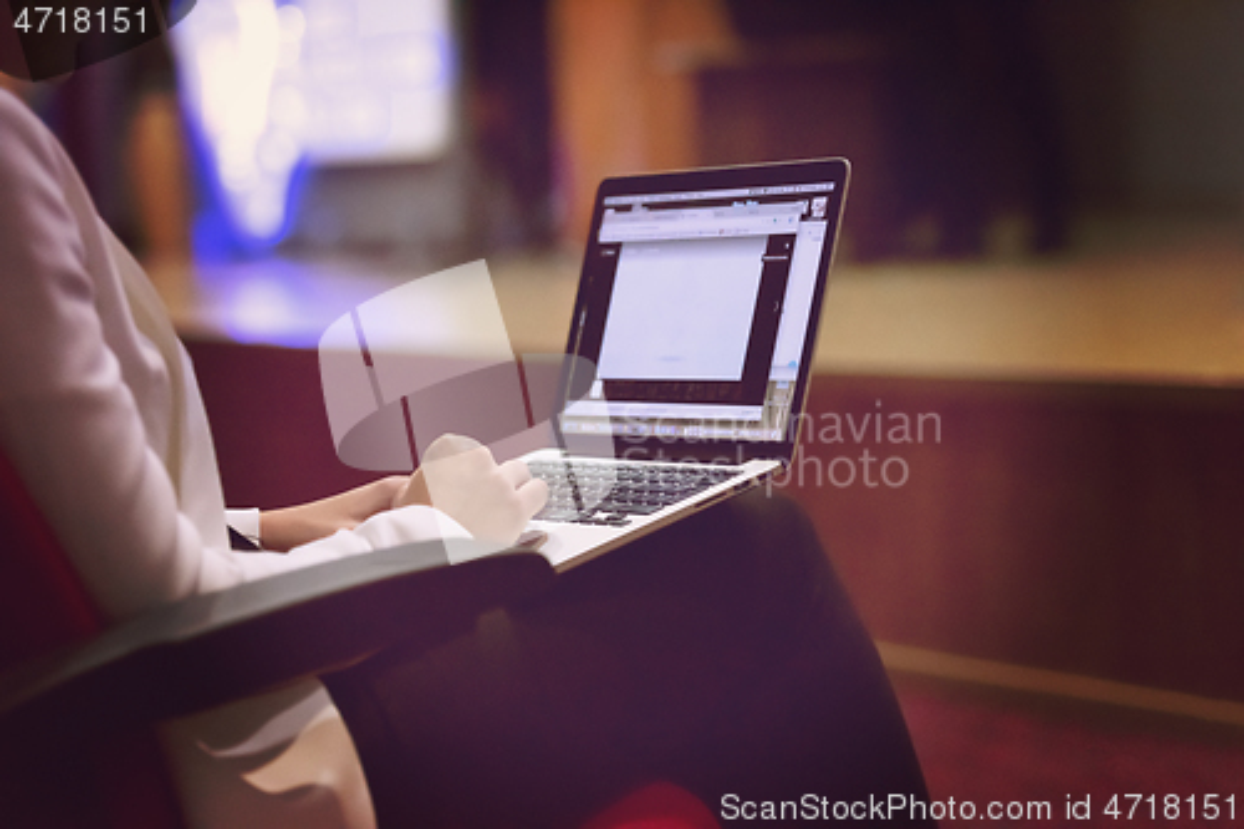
So how far away from us is the laptop at pixel (685, 349) in this picture? A rough figure will do. Answer in a sentence.

It's roughly 104 centimeters from the lens.

depth of the dark trousers at pixel (643, 685)
A rough figure will do. Answer in a sentence.

It's about 100 centimeters away.

What depth does the camera see the laptop keyboard at pixel (618, 489) at? A rough figure will do. Answer in a sentence.

It's 94 centimeters away.

